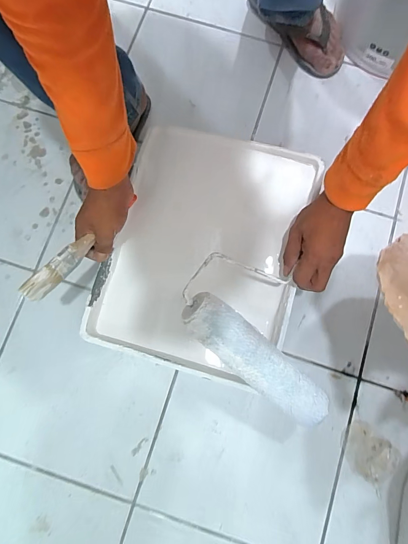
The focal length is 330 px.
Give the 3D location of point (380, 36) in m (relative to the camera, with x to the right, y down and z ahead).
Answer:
(0.309, -0.411, 0.573)

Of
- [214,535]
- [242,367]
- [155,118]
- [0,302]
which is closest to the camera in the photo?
[242,367]

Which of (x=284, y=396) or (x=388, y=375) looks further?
(x=388, y=375)

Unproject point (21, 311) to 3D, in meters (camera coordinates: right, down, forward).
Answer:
(-0.326, 0.070, 0.586)

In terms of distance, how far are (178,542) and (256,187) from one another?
57.4cm

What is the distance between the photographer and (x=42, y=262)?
0.601 metres

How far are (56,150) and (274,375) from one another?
57.4 centimetres

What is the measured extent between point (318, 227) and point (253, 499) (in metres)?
0.433

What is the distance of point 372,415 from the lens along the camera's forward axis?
1.824 ft

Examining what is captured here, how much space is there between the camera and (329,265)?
431 millimetres

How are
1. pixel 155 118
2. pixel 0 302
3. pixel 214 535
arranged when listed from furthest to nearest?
1. pixel 155 118
2. pixel 0 302
3. pixel 214 535

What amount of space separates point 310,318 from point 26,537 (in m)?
0.580

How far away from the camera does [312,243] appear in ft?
1.378

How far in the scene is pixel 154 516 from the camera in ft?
1.723

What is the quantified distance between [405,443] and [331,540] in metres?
0.195

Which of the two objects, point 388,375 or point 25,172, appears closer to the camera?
point 388,375

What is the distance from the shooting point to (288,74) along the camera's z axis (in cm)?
67.2

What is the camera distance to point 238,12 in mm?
701

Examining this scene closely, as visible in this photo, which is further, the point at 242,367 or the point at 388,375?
the point at 388,375

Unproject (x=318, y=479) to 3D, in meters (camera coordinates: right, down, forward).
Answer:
(0.185, 0.336, 0.532)

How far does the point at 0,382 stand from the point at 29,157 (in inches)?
16.43

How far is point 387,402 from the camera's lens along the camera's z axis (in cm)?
55.9

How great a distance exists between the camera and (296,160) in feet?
1.651
